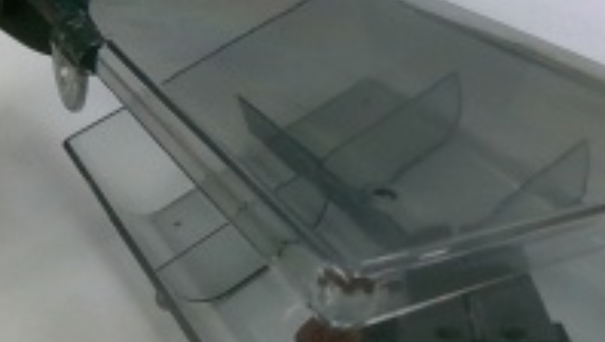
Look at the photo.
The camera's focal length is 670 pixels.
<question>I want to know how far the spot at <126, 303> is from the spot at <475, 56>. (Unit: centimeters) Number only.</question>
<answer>14.1</answer>
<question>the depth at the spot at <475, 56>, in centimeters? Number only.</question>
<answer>20.1</answer>
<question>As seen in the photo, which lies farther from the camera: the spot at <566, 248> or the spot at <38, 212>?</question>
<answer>spot at <38, 212></answer>
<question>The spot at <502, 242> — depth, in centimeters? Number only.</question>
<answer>9.2</answer>
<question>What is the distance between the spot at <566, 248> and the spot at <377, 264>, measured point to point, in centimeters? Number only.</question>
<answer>3.4</answer>
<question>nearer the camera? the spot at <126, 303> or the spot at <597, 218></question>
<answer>spot at <597, 218></answer>
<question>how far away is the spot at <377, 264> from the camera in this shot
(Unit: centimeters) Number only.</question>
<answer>8.5</answer>
